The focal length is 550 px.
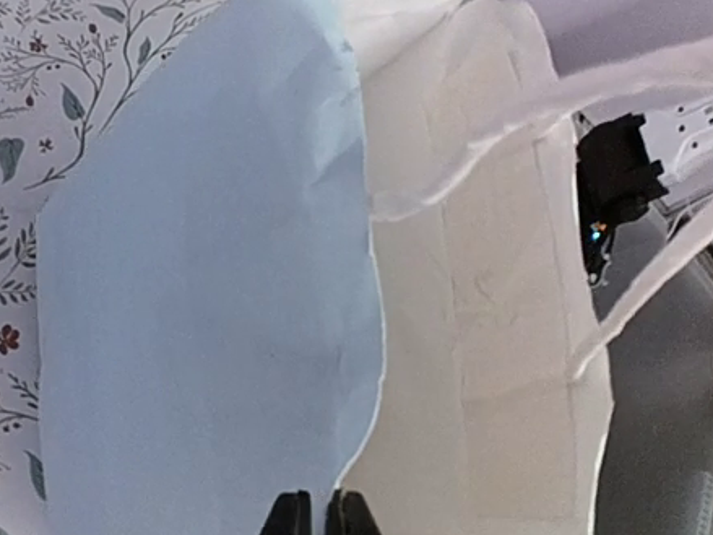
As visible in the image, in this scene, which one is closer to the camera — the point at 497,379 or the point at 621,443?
the point at 497,379

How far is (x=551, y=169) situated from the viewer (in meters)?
0.195

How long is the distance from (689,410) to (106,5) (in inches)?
31.21

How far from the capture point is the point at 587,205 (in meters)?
0.486

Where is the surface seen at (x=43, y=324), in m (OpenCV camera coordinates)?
(-0.175, 0.034, 0.276)

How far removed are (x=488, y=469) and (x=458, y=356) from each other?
1.71 inches

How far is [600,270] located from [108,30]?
1.799 feet

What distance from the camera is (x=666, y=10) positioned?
54.6 cm

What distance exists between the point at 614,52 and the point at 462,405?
1.978ft

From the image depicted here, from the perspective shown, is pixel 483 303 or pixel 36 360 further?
pixel 36 360

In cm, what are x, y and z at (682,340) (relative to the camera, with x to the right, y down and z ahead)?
(44.3, 10.4, 66.1)

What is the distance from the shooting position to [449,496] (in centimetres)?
19.3

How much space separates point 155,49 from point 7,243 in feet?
0.635

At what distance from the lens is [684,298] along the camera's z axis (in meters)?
0.696

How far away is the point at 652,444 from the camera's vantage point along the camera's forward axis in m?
0.559

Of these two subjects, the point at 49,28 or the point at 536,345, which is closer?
the point at 536,345

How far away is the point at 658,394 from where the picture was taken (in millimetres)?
592

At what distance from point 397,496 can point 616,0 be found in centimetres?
61.6

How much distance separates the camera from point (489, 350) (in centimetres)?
19.9

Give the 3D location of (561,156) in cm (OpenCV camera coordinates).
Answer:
(7.7, -4.0, 19.6)

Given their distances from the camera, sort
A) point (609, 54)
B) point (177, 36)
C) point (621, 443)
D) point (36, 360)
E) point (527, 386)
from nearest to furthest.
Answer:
point (527, 386) < point (36, 360) < point (177, 36) < point (621, 443) < point (609, 54)

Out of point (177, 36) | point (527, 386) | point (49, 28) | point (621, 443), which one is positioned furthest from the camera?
point (621, 443)

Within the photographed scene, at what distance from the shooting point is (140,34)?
38.7 centimetres
